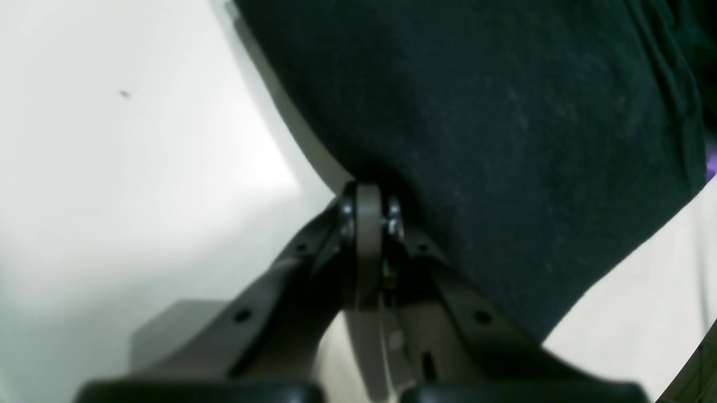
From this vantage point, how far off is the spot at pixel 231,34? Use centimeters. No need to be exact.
10 centimeters
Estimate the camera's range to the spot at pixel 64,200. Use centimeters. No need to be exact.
9 centimeters
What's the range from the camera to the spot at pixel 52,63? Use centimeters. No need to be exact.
9 centimeters
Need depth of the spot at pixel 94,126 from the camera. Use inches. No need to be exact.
4 inches
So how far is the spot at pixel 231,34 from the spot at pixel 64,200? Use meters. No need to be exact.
0.08 meters
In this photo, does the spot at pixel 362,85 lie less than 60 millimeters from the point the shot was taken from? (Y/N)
N
